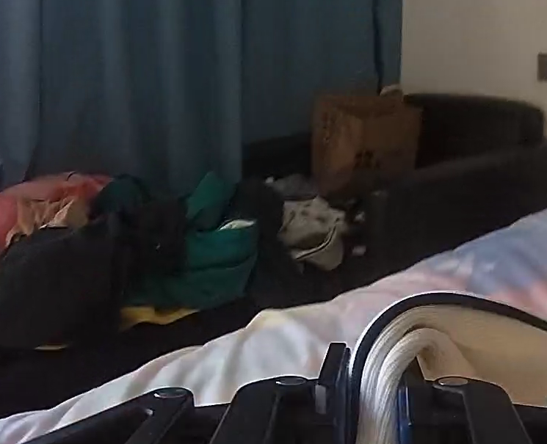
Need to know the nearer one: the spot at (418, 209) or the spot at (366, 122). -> The spot at (418, 209)
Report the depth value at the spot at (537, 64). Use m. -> 1.39m
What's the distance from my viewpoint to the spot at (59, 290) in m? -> 0.80m
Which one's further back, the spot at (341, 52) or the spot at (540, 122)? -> The spot at (341, 52)
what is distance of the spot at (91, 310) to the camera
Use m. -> 0.83m
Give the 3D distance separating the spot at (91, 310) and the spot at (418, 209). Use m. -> 0.62m
